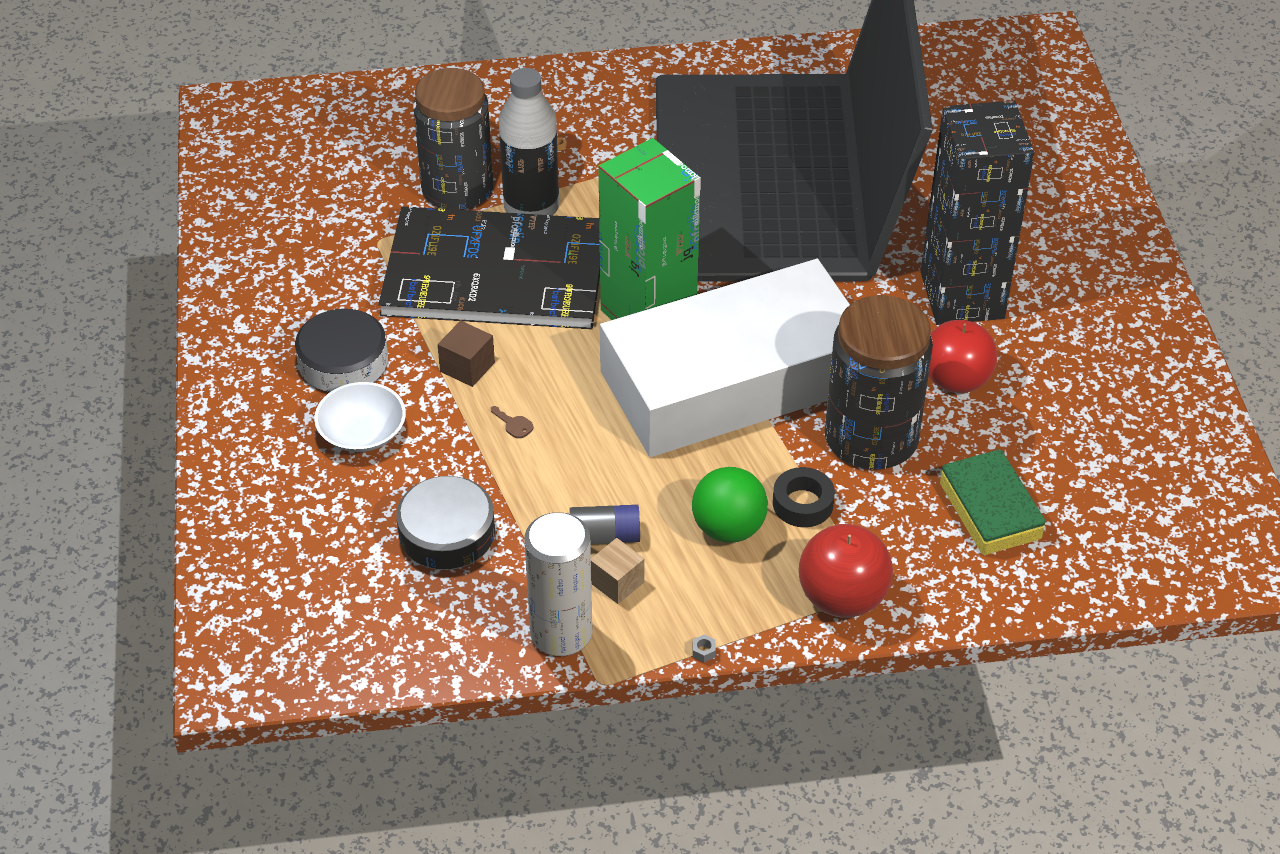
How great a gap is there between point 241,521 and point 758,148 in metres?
0.68

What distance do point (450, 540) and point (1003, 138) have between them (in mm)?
614

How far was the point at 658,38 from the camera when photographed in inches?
141.75

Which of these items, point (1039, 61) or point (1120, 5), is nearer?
point (1039, 61)

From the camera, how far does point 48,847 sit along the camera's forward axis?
2575 mm

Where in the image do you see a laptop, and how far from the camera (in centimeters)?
[803, 154], 225.2 centimeters

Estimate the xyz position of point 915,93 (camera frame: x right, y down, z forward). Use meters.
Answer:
(0.258, -0.313, 2.044)

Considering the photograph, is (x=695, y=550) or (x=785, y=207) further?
(x=785, y=207)

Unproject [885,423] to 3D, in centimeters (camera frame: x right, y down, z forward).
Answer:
(21.7, -0.3, 192.9)

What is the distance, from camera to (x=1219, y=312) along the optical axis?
3.17 metres

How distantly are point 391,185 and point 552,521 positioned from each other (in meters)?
0.60

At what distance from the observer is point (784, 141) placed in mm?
2266

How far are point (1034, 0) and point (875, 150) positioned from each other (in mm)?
1625

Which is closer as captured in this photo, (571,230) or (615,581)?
(615,581)

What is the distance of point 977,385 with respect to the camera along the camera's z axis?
2020 millimetres

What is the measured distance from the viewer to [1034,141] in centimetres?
228.8

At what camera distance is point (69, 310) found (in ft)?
10.41

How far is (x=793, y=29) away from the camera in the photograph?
3.62 metres
